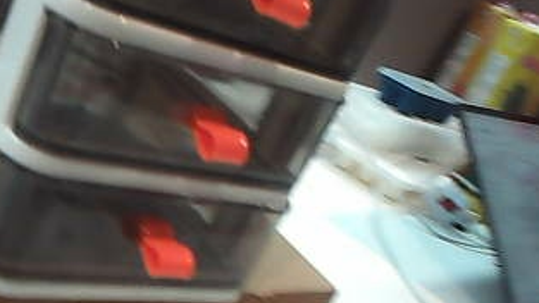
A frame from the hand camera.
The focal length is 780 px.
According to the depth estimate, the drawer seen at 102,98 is eleven inches from the camera.
